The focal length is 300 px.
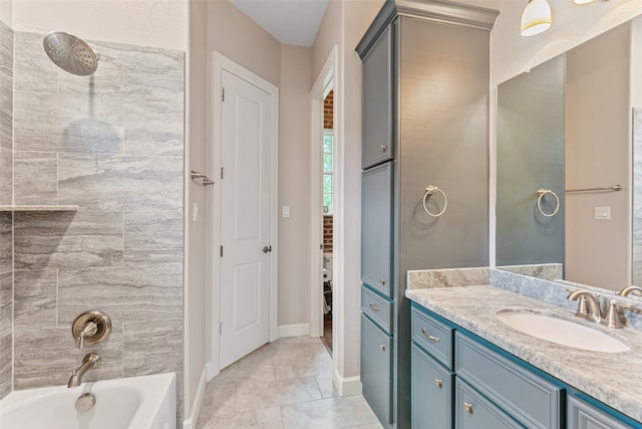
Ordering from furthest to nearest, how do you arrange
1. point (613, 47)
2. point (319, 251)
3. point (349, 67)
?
1. point (319, 251)
2. point (349, 67)
3. point (613, 47)

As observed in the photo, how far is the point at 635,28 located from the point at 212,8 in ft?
7.91

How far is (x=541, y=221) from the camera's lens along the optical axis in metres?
1.47

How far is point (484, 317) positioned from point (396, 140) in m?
0.94

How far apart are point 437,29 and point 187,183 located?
5.28 feet

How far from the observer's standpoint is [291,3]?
2.41 metres

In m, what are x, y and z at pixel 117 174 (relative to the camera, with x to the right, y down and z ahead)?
(-1.06, -0.21, 1.54)

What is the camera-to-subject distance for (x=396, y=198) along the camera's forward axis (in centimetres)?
158

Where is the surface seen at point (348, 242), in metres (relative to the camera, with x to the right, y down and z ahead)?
(0.19, 0.19, 2.01)

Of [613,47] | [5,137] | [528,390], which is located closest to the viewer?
[528,390]

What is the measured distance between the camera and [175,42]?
1.61 meters

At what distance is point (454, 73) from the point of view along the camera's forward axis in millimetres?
1652

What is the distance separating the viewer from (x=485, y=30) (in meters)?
1.69

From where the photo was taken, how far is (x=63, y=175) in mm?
1489

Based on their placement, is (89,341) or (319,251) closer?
(89,341)

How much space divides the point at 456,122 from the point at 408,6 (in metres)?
0.65

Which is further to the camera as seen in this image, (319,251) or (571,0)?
(319,251)

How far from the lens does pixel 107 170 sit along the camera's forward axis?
1.54 m

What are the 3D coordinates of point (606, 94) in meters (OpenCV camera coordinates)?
(1.12, -0.47, 1.16)

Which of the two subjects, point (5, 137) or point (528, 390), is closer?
point (528, 390)

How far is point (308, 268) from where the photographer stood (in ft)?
10.0

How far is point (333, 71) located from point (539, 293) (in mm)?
1934

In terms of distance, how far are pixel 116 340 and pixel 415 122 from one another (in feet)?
6.42
